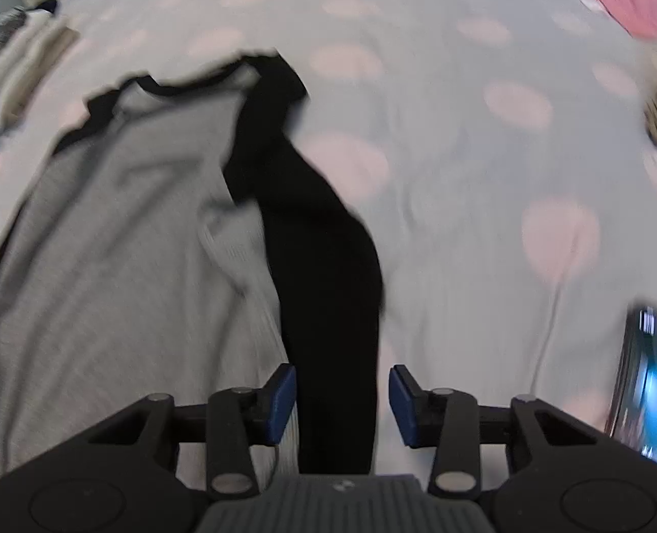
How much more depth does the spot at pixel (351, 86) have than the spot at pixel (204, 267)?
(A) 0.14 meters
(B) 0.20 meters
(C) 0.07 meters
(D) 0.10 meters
(C)
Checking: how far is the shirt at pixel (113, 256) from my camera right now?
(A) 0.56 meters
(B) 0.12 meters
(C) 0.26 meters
(C)
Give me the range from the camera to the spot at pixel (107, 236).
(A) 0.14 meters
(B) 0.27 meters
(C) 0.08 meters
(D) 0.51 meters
(B)
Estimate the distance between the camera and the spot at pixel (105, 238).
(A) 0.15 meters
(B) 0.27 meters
(B)
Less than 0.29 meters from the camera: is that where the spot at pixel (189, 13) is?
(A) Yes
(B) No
(B)
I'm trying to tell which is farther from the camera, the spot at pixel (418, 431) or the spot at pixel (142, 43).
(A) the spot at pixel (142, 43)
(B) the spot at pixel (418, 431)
(A)
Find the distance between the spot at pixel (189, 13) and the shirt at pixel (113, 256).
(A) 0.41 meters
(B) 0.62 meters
(A)
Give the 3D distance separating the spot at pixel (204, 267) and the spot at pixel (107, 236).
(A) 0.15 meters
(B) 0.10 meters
(B)
